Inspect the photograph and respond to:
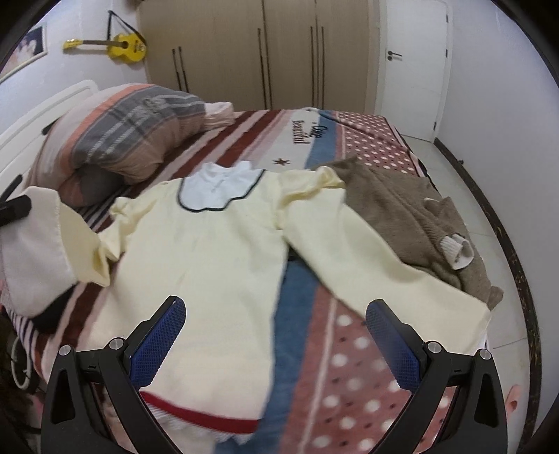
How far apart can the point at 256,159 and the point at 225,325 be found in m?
0.498

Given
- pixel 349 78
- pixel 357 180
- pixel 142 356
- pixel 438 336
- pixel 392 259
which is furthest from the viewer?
pixel 349 78

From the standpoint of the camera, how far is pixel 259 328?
275 millimetres

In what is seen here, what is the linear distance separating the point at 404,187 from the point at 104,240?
71.8 cm

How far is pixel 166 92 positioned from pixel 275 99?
4.162 ft

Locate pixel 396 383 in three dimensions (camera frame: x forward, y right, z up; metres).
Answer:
(0.204, 0.163, -0.195)

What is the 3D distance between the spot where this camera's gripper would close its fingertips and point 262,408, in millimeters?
180

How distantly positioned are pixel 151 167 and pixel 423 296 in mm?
789

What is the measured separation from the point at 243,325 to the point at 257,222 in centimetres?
19.4

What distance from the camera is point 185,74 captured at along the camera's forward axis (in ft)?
4.673

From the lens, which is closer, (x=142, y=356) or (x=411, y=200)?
(x=142, y=356)

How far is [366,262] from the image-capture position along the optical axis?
1.074ft

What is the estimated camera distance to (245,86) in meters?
1.493

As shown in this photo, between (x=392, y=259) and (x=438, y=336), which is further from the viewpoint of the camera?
(x=392, y=259)

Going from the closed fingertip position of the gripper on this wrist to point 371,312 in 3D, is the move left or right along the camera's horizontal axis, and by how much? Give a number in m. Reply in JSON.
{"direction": "right", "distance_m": 0.048}

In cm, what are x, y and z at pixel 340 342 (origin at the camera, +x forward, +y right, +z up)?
(26.0, 8.9, -14.2)

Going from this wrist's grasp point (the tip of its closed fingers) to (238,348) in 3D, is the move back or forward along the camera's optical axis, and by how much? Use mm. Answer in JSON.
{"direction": "forward", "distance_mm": 126}

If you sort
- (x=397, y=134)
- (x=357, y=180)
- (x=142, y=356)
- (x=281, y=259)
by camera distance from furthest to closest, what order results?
(x=397, y=134) → (x=357, y=180) → (x=281, y=259) → (x=142, y=356)

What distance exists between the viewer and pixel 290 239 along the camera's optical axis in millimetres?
348

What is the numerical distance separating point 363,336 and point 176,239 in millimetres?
381

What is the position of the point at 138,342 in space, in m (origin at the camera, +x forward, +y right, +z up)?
(0.066, -0.054, -0.041)

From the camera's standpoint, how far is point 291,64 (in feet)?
4.261

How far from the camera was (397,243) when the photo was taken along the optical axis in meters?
0.307

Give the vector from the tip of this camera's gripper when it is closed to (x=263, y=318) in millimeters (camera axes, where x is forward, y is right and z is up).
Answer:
(155, -16, -75)

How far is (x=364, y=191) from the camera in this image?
0.434 metres

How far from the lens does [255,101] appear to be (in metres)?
1.599

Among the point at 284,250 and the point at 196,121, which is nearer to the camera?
the point at 284,250
